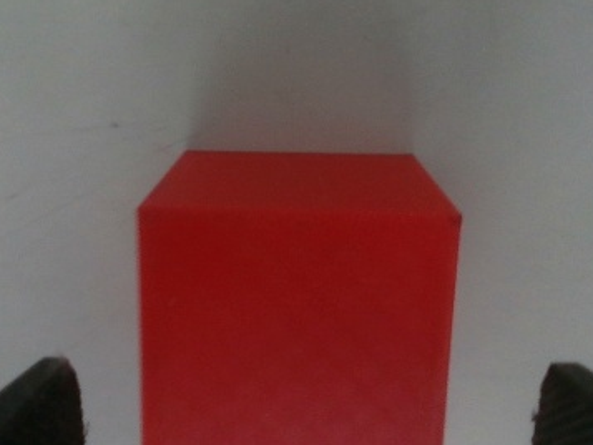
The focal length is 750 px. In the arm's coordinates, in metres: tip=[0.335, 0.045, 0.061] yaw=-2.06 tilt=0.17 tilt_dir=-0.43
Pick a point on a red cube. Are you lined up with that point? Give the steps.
Red cube: pixel (299, 324)
Where the gripper would land: (301, 422)
Offset right in the picture ≈ -0.001 m
Offset up in the picture ≈ 0.019 m
Picture right, in the arm's axes = (cos(yaw), sin(yaw)) = (cos(-2.06), sin(-2.06)) = (-0.470, -0.883)
Picture up, in the arm's axes = (-sin(yaw), cos(yaw)) = (0.883, -0.470)
Move = offset right · picture right + offset up · picture up = -0.001 · (-0.470, -0.883) + 0.019 · (0.883, -0.470) = (0.017, -0.008) m
Goal = tip + move = (0.335, 0.045) + (0.017, -0.008) = (0.352, 0.037) m
Length of the move = √(0.017² + (-0.008)²) = 0.019 m
Lined up (within 0.02 m)? 0.019 < 0.02, so yes
